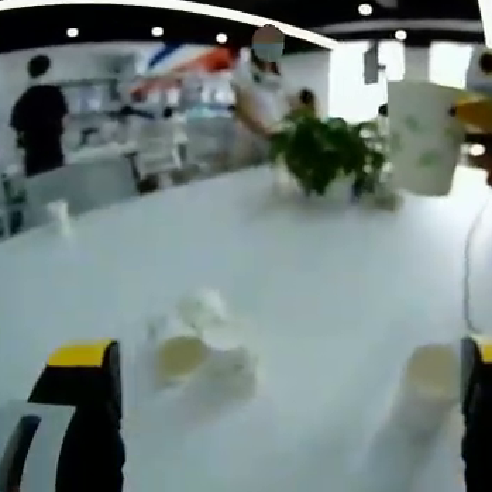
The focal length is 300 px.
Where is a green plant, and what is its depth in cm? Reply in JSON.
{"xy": [323, 151], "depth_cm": 80.8}
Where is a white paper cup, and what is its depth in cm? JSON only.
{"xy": [426, 136], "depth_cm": 18.3}
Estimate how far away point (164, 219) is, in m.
0.84
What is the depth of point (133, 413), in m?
0.26
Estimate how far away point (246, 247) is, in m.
0.67
